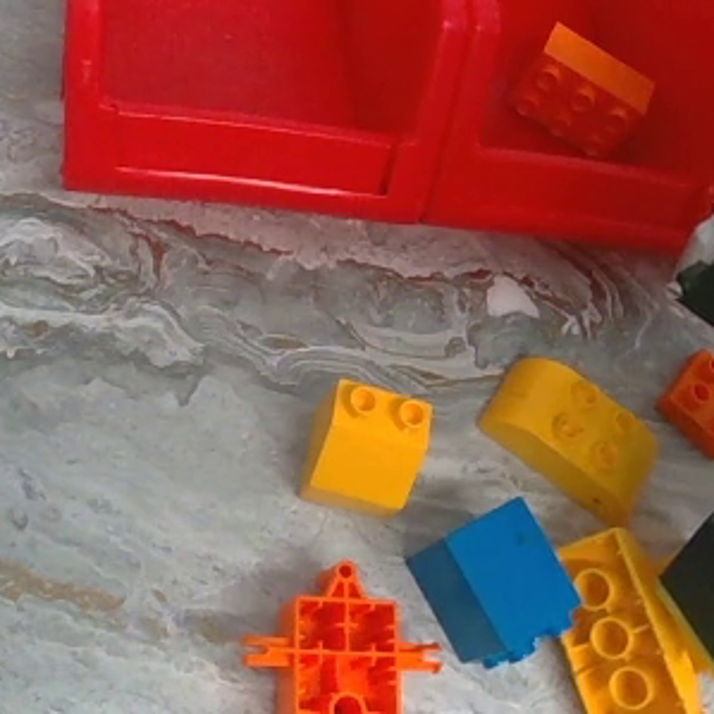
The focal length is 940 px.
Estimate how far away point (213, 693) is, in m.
0.276
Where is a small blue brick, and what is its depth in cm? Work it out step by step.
Location: (493, 581)
Edges: (463, 529), (532, 649)
Size in the image = sqrt((532 - 463)^2 + (649 - 529)^2) = 138 px
Physical size ≈ 4.1 cm
Depth = focal length * physical size / size in the image = 940 * 4.1 / 138 = 27.9 cm
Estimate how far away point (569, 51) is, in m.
0.364
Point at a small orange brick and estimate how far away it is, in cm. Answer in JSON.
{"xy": [710, 407], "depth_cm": 35.8}
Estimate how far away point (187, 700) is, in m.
0.273
